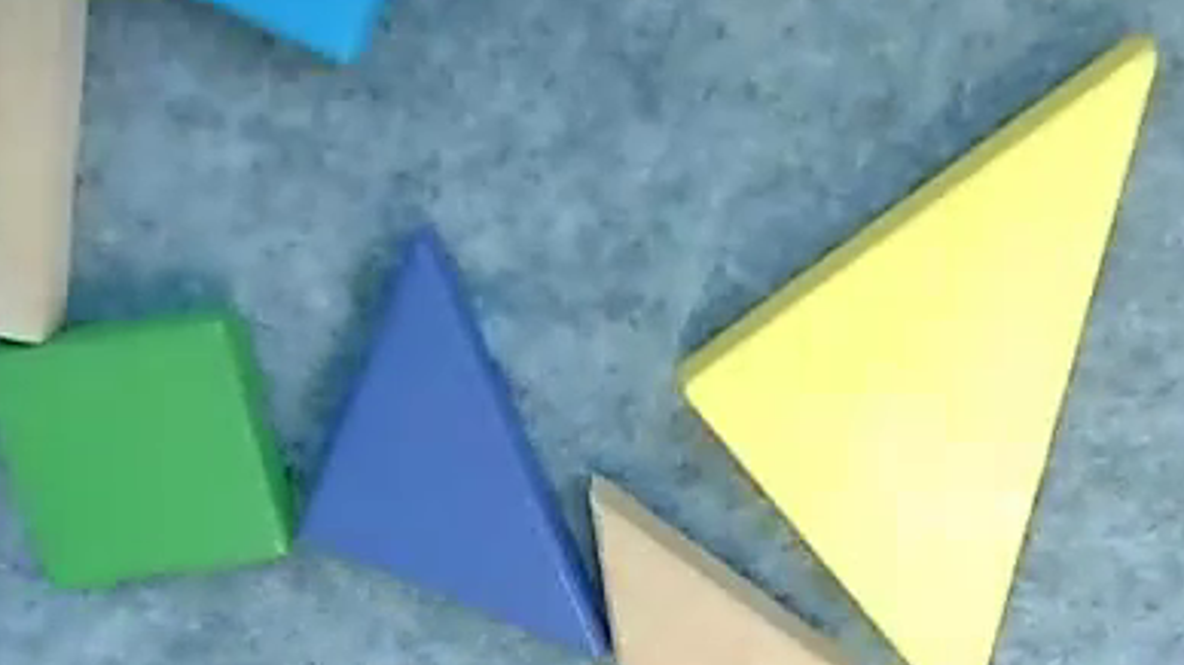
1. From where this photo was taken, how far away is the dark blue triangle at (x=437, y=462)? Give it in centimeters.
~18.5 centimeters
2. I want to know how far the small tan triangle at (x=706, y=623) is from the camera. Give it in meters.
~0.193 meters
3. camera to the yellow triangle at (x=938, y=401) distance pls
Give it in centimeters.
~17.8 centimeters
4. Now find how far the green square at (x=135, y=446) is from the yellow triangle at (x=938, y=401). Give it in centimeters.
~10.7 centimeters
